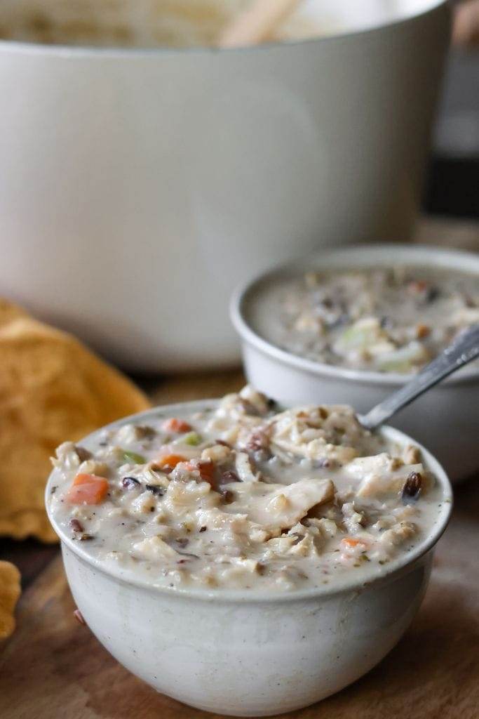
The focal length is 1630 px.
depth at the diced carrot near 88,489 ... 21 inches
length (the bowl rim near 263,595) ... 5 inches
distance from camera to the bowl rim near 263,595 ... 19 inches
